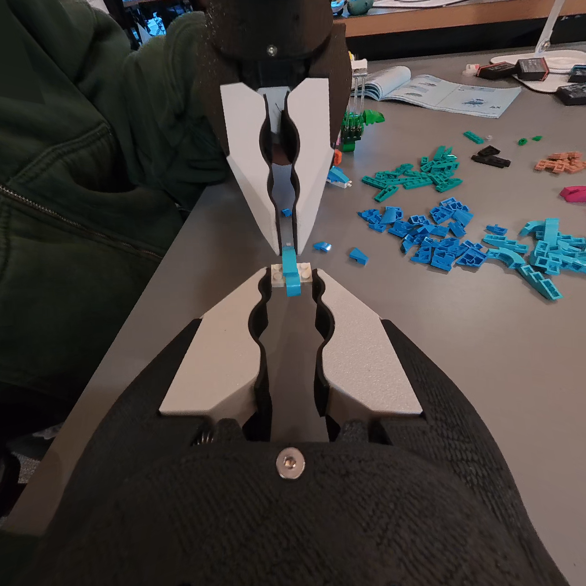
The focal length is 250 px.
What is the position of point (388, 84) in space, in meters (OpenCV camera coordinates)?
(0.178, -0.387, 0.456)

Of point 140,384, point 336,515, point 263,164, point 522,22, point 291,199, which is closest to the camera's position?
point 336,515

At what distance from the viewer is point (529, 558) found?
0.136ft

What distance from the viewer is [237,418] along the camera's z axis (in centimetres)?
7.0

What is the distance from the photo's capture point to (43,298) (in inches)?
7.09

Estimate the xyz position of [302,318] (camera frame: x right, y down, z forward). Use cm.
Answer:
(0.8, 2.1, 19.6)

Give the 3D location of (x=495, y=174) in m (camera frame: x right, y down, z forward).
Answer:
(0.235, -0.138, 0.286)

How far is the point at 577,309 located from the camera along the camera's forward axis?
179 mm

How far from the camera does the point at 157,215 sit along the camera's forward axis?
0.310m

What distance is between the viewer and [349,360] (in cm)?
7.8

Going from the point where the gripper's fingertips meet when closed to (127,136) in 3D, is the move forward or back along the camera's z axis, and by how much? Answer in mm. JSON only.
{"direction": "forward", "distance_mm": 115}

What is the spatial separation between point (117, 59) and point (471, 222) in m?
0.399

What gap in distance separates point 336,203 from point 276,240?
0.524 ft

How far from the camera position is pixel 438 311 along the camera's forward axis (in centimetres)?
18.8

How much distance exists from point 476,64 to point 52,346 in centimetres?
79.0

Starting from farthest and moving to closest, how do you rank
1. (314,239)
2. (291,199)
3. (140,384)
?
(291,199) → (314,239) → (140,384)

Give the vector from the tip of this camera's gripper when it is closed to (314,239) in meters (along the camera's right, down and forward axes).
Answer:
(0.022, -0.041, 0.096)

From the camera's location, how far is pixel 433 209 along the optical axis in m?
0.251

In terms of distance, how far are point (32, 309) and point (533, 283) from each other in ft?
1.224

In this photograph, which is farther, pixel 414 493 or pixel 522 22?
pixel 522 22

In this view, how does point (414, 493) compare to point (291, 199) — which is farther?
point (291, 199)

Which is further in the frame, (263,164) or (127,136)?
(127,136)

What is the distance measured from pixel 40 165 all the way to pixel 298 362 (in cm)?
24.5

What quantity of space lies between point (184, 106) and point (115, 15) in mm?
835

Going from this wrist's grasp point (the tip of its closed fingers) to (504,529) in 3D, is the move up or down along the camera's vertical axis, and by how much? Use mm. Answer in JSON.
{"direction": "down", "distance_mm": 56}

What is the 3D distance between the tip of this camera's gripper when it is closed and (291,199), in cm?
17.3

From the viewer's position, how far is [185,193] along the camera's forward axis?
32.8 cm
